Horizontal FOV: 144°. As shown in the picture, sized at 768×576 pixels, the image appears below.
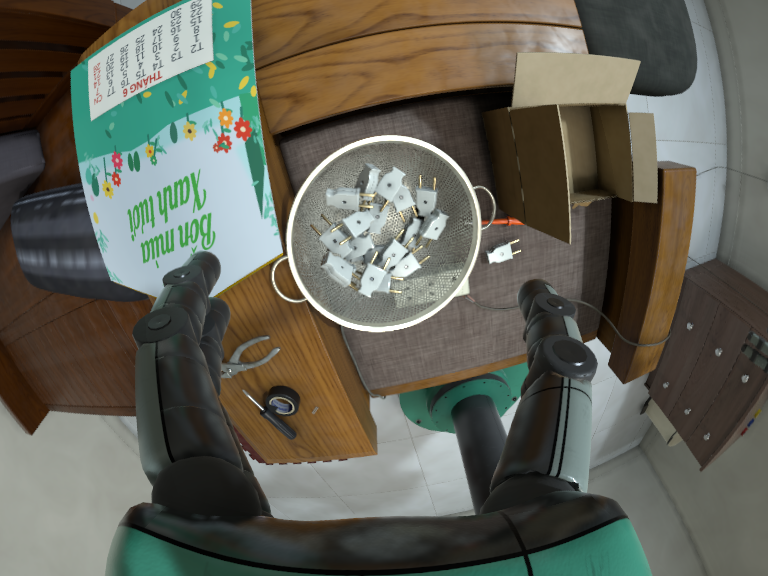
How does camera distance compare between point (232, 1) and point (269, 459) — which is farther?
point (269, 459)

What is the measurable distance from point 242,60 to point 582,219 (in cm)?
53.9

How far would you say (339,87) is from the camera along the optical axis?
0.304 meters

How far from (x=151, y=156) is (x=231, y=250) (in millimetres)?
154

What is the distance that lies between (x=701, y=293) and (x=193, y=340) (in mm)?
1645

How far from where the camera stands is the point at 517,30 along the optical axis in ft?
0.871

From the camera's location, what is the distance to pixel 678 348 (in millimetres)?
1005

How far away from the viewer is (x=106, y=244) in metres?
0.294

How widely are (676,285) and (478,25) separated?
0.530 metres

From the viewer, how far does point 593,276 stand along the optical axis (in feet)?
1.606

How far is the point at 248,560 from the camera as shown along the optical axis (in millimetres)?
21

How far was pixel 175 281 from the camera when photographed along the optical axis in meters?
0.088

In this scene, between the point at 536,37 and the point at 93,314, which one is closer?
the point at 536,37

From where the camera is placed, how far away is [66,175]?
1.170 ft

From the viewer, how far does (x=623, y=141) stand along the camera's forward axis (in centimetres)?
30.5

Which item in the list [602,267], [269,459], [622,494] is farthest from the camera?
[622,494]

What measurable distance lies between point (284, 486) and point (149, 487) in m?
1.011

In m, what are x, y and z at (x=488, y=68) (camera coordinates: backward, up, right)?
(-0.294, 0.272, 0.129)

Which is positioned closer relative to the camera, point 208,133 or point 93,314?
point 208,133

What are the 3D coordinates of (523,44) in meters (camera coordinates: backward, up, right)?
(-0.275, 0.313, 0.180)

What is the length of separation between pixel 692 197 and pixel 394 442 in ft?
4.732

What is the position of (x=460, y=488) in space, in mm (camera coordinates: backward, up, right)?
(-1644, -1304, 498)

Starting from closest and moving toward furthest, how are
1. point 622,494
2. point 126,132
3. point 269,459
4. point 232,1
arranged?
point 232,1 < point 126,132 < point 269,459 < point 622,494
